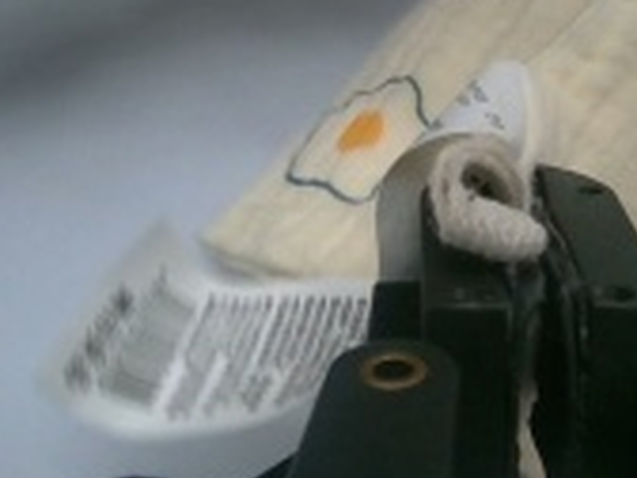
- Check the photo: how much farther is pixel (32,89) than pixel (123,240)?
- 3.3 centimeters
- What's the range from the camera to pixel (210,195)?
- 18.9 centimeters
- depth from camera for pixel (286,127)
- 19.5 centimeters
